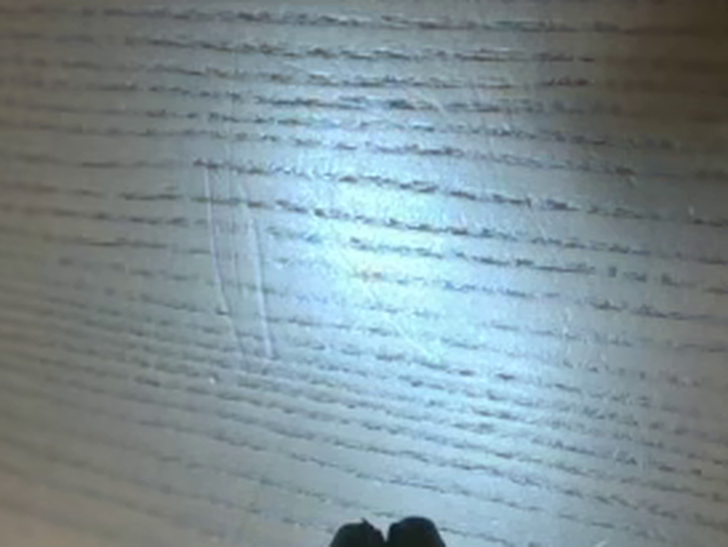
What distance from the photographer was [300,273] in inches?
5.57

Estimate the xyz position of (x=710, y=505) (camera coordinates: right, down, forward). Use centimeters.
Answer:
(5.5, 3.7, 13.7)

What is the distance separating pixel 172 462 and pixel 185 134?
7.3 centimetres

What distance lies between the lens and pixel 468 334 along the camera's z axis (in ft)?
0.448

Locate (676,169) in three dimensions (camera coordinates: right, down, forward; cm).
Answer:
(4.1, -1.4, 11.3)

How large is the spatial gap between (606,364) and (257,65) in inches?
2.69

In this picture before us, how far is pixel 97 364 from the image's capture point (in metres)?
0.168

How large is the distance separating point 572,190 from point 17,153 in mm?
93

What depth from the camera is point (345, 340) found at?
0.477 ft

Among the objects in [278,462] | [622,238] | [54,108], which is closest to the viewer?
[622,238]

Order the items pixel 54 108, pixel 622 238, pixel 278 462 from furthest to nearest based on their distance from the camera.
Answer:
pixel 278 462
pixel 54 108
pixel 622 238

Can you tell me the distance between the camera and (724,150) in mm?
109

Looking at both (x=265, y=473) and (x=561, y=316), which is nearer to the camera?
(x=561, y=316)

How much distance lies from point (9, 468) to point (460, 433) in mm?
109

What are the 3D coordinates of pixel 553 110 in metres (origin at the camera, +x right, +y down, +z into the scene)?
(0.025, -0.022, 0.114)

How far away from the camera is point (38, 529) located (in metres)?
0.204

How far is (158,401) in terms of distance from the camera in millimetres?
168

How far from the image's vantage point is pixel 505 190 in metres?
0.122

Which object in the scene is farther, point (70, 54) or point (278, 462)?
point (278, 462)

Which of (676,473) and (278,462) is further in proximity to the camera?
(278,462)

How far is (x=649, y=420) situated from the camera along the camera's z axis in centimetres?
13.3

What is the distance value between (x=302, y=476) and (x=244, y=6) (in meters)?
0.088
